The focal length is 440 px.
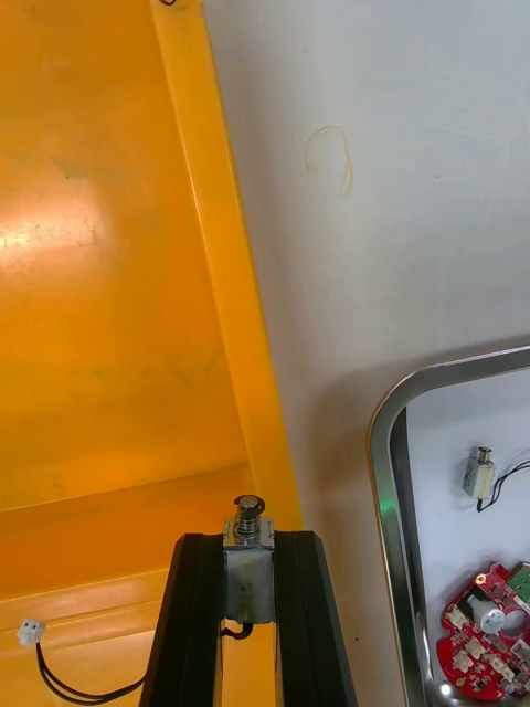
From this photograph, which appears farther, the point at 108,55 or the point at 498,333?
the point at 498,333

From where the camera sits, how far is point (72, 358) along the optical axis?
225 millimetres

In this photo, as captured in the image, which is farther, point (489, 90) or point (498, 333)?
point (498, 333)

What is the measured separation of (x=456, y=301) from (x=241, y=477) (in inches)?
5.88

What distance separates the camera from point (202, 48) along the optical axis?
138 mm

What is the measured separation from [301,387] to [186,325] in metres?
0.071

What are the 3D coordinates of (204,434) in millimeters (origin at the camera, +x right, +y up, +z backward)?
(-27, -50, -238)

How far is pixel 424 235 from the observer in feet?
0.725

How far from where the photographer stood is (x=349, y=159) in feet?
0.691

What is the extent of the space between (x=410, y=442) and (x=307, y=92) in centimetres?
18.9

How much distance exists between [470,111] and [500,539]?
0.793 feet

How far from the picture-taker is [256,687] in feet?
0.916

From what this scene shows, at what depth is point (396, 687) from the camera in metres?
0.288

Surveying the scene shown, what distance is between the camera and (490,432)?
0.244 m

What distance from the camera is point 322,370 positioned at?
0.235 meters

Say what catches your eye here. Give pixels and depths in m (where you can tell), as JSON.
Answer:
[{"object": "white plug", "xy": [31, 632], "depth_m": 0.183}, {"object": "round cap", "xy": [250, 505]}]

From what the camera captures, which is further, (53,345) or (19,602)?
(53,345)

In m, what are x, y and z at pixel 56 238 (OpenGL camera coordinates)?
(-0.097, 0.051, -0.212)
